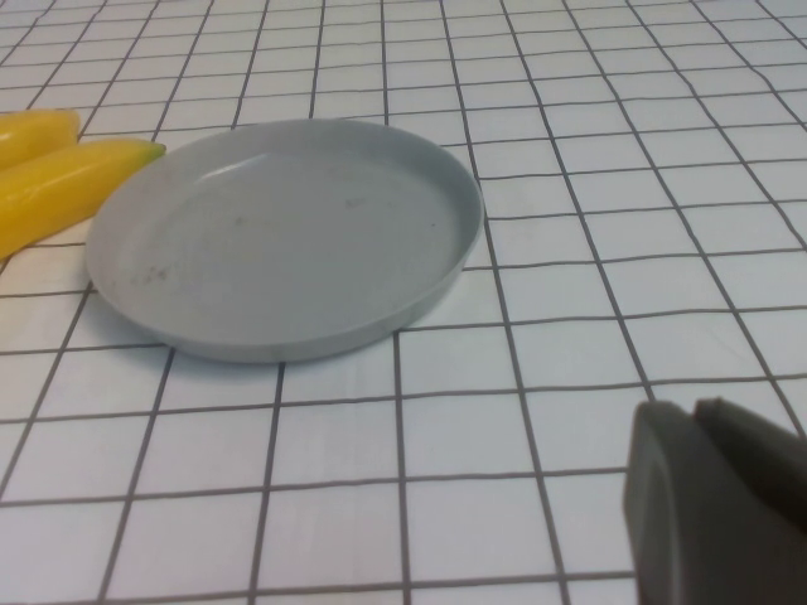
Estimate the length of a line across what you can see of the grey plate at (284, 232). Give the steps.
Actual size ≈ 18.6 cm
Opposite edges: (87, 241), (477, 241)
Size in pixels = 477 - 87 = 390 px
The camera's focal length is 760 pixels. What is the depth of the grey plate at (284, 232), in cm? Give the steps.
Distance = focal length × actual size / size in pixels = 760 × 18.6 / 390 = 36.2 cm
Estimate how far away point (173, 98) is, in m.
0.538
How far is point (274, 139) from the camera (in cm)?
45.1
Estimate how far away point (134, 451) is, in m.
0.291
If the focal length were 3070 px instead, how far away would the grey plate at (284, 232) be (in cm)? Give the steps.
Distance = focal length × actual size / size in pixels = 3070 × 18.6 / 390 = 146.4 cm
